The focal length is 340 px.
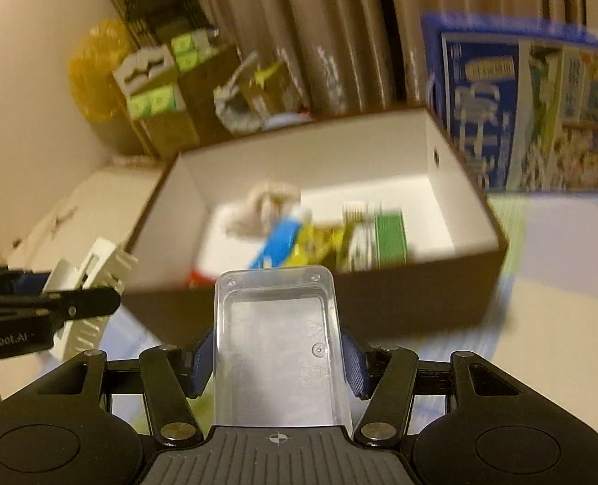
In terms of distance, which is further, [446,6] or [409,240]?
[446,6]

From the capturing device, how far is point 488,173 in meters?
0.383

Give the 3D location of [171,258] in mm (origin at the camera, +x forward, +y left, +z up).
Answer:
(396, 155, -20)

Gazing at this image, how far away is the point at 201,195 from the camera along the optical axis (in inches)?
19.62

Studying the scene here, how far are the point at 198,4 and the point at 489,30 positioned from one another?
6.205ft

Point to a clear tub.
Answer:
(279, 346)

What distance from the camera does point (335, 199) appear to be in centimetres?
46.7

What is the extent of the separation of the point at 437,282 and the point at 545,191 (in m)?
0.290

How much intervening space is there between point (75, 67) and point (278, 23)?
97.3 cm

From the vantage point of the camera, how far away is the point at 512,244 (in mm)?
347

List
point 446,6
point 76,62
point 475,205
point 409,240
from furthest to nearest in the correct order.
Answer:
1. point 76,62
2. point 446,6
3. point 409,240
4. point 475,205

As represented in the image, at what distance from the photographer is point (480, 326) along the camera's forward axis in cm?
29.4

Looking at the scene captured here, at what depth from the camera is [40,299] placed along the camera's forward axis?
13.4 cm

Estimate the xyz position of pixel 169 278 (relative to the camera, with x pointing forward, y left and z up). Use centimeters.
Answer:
(38.4, 15.3, -4.3)

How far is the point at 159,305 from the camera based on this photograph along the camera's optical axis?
27.9 centimetres

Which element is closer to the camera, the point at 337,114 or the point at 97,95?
the point at 337,114

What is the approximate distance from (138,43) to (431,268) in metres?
1.741

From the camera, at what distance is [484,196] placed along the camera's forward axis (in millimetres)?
255
